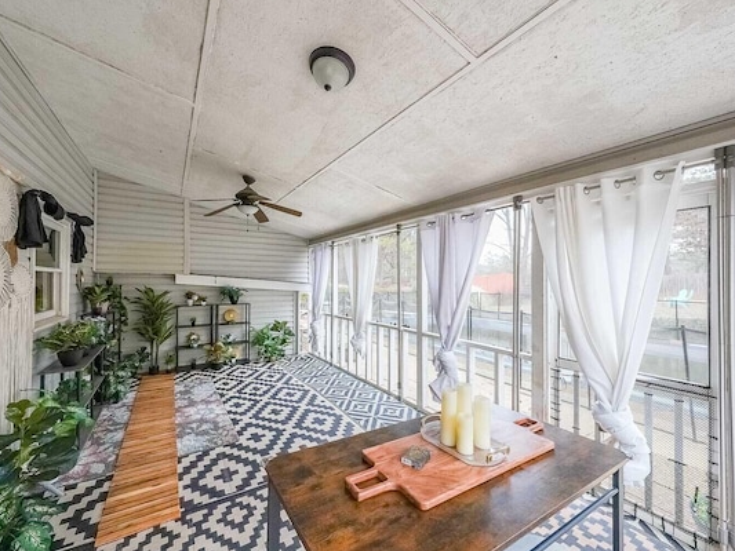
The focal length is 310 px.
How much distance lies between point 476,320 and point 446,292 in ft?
1.46

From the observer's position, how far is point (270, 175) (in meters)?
3.28

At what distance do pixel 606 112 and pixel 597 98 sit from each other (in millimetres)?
147

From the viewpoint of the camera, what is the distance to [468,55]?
1.48 metres

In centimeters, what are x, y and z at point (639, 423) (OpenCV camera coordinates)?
(174, 97, 221)

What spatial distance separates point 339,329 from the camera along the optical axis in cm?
553

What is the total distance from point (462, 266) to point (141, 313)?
4944mm

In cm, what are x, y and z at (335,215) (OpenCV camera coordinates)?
(-49, -85, 434)

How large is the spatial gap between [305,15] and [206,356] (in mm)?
5298

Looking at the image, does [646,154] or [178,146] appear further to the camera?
[178,146]

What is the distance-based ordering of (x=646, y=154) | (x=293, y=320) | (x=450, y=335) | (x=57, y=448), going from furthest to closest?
(x=293, y=320)
(x=450, y=335)
(x=646, y=154)
(x=57, y=448)

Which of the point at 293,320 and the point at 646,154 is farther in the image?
the point at 293,320

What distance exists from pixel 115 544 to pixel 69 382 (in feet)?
6.16

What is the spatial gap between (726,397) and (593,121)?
5.23 feet

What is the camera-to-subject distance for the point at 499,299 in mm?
3017

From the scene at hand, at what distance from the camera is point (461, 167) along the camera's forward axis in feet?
8.33

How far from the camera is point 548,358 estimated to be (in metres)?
2.55

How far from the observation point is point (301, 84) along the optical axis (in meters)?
1.79

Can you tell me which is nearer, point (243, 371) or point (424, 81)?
point (424, 81)

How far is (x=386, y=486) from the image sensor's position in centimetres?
106

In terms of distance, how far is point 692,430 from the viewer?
1.98m

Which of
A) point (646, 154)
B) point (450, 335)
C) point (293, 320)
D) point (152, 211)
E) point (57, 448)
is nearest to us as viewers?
point (57, 448)

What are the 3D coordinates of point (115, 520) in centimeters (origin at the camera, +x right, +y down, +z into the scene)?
(-163, 157, 183)
